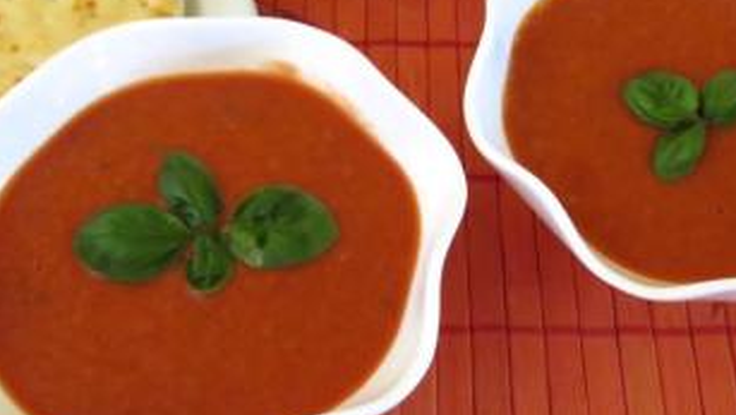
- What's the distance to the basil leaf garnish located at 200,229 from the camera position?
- 46.0 cm
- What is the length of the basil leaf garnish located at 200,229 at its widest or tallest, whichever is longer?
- 7.3 cm
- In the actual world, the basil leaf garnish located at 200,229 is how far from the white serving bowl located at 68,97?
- 6.1 cm
